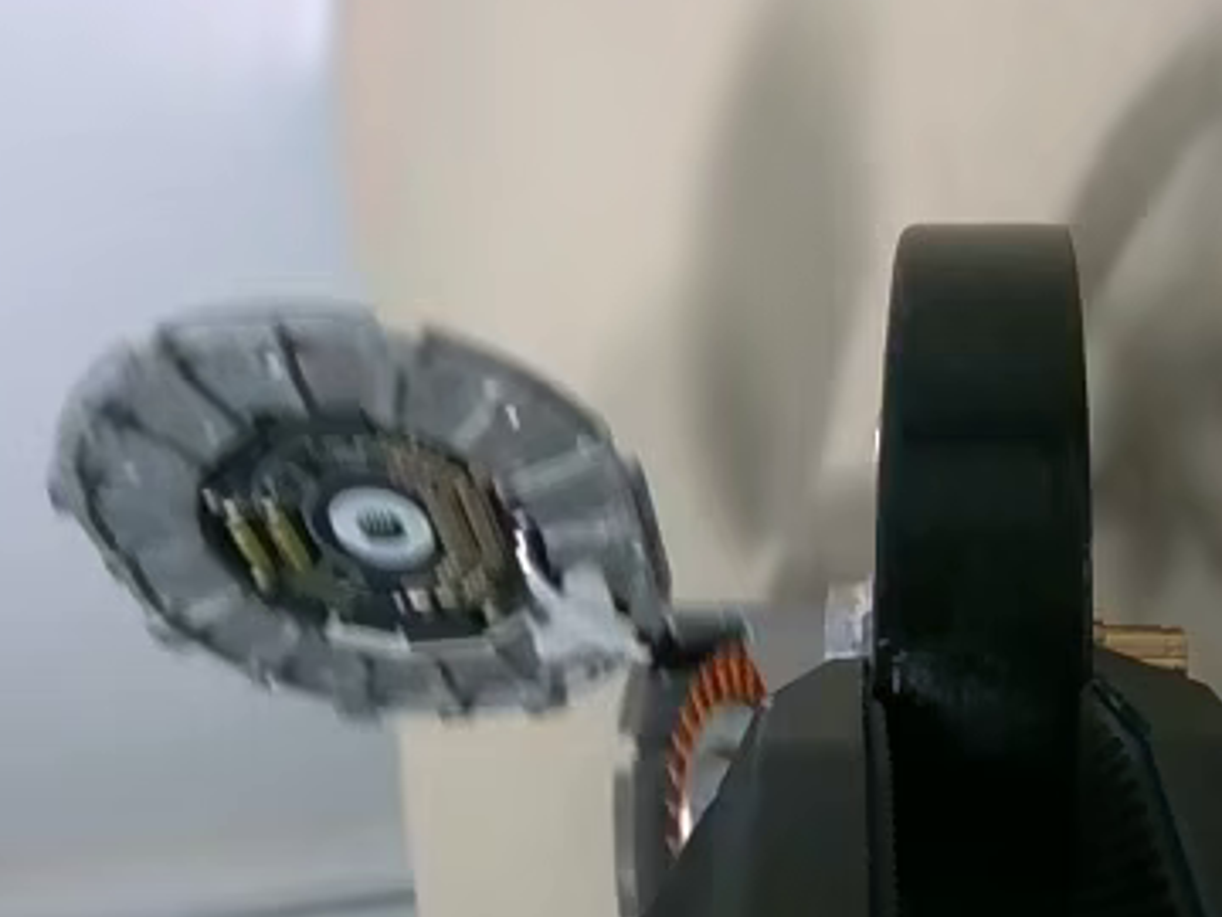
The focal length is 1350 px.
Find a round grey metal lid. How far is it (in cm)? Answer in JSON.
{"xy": [381, 517], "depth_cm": 21.2}
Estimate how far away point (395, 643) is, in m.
0.234
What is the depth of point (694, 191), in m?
0.273
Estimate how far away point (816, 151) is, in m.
0.221
